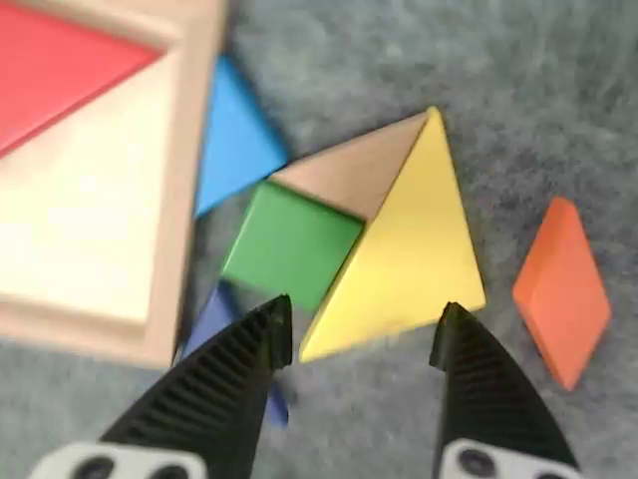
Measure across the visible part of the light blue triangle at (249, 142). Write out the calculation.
Physical size ≈ 2.3 cm
Endpoints: (204, 136), (284, 147)
Size in pixels = √((284 − 204)² + (147 − 136)²) = 81 px
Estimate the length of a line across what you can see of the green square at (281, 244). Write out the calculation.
Physical size ≈ 3.4 cm
Endpoints: (242, 228), (339, 269)
Size in pixels = √((339 − 242)² + (269 − 228)²) = 105 px
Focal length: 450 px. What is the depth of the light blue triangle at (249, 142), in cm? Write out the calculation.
Depth = focal length × physical size ÷ size in pixels = 450 × 2.3 ÷ 81 = 12.8 cm
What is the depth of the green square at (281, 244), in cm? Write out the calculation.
Depth = focal length × physical size ÷ size in pixels = 450 × 3.4 ÷ 105 = 14.6 cm
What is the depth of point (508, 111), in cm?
13.1
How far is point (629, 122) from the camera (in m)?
0.130
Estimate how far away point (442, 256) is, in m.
0.146
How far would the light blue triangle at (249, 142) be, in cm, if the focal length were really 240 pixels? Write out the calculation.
Depth = focal length × physical size ÷ size in pixels = 240 × 2.3 ÷ 81 = 6.8 cm
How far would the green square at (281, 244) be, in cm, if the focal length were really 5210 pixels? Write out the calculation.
Depth = focal length × physical size ÷ size in pixels = 5210 × 3.4 ÷ 105 = 168.7 cm
